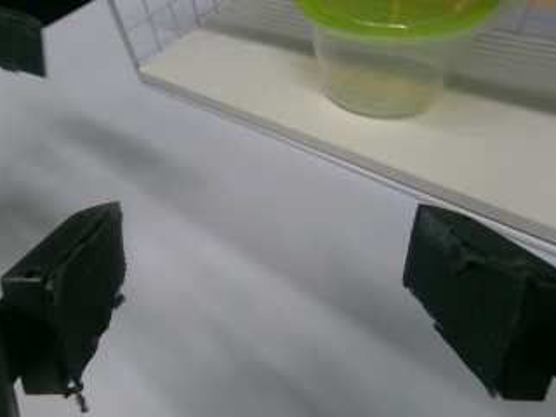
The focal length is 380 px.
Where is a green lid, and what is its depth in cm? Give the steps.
Pixel: (367, 18)
Opposite edges: (310, 18), (485, 18)
Size in pixels = 485 - 310 = 175 px
True size ≈ 8.0 cm
Distance = focal length * true size / size in pixels = 380 * 8.0 / 175 = 17.4 cm
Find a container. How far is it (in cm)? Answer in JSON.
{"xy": [388, 40], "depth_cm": 17.6}
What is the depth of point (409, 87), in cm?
20.9
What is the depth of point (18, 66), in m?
0.168
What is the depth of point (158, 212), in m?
0.232
